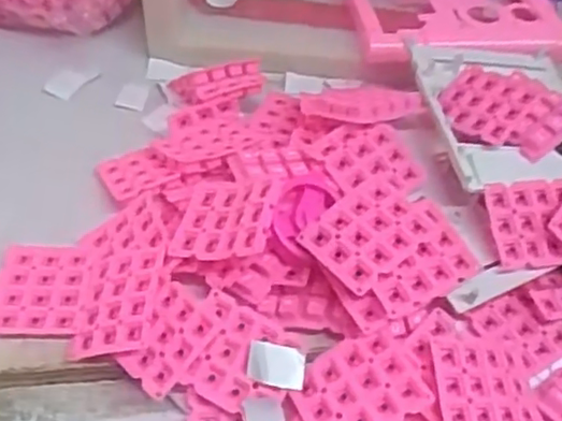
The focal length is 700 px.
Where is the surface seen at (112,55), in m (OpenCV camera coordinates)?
(-0.131, -0.121, 0.550)

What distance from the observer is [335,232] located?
37.2 centimetres

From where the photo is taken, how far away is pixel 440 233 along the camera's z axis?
14.80 inches

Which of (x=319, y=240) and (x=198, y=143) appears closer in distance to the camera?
(x=319, y=240)

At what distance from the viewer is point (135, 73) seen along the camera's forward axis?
0.539 meters

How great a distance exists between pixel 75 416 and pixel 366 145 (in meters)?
0.222

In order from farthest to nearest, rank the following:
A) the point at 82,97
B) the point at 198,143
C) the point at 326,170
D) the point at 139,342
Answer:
the point at 82,97 → the point at 198,143 → the point at 326,170 → the point at 139,342

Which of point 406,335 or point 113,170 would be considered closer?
point 406,335

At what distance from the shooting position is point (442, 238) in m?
0.376

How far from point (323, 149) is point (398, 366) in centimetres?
14.0

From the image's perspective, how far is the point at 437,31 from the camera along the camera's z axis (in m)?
0.537

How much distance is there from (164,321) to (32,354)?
72 millimetres

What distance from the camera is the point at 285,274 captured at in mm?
391

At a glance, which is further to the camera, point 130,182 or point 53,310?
point 130,182

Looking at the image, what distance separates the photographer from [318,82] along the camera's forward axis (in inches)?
21.48

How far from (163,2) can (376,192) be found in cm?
28.2

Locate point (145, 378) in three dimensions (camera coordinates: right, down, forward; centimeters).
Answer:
(-6.8, 8.4, 35.0)

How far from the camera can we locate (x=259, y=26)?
54.8cm

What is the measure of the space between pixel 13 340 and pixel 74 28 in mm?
266

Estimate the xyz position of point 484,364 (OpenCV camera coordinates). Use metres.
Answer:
(0.105, 0.080, 0.361)

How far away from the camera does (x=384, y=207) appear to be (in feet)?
1.229

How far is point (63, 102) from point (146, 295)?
0.213 meters

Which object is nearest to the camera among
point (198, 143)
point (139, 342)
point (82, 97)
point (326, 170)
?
point (139, 342)
